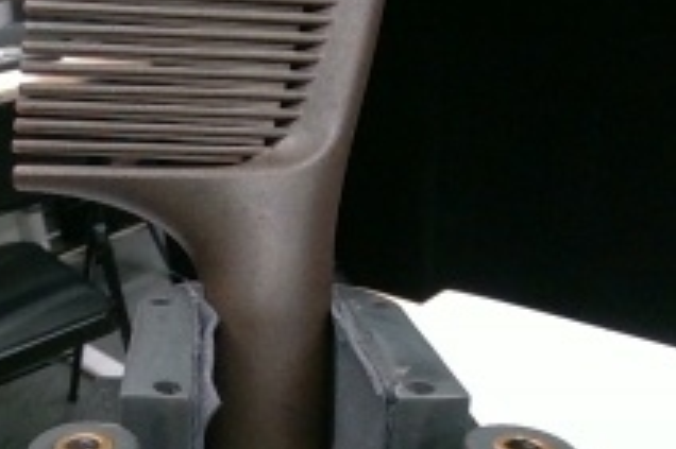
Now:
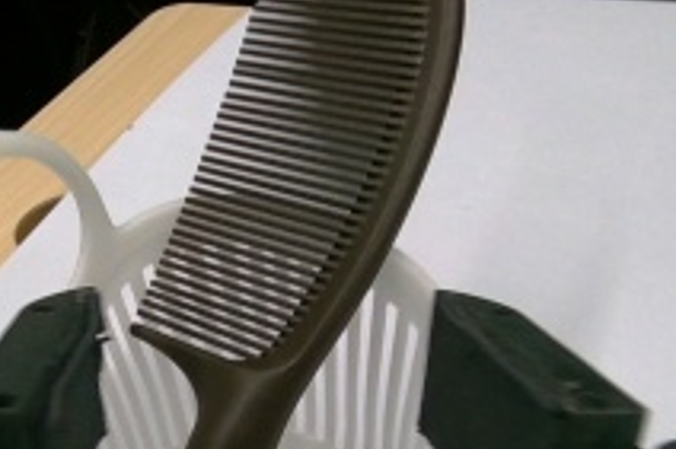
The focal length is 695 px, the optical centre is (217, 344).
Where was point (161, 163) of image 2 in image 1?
hidden
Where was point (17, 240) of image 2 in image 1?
out of view
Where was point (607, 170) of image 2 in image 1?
out of view
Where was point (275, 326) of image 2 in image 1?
moved
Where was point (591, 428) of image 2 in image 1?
on the gripper
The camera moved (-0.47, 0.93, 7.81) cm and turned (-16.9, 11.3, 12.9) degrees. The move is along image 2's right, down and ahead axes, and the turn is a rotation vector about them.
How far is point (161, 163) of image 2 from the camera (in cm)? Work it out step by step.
Same point in image 1: hidden, so can't triangulate
Depth by eye ≈ 34.5 cm
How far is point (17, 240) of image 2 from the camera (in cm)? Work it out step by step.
Same point in image 1: out of view, so can't triangulate
Depth by eye ≈ 32.8 cm
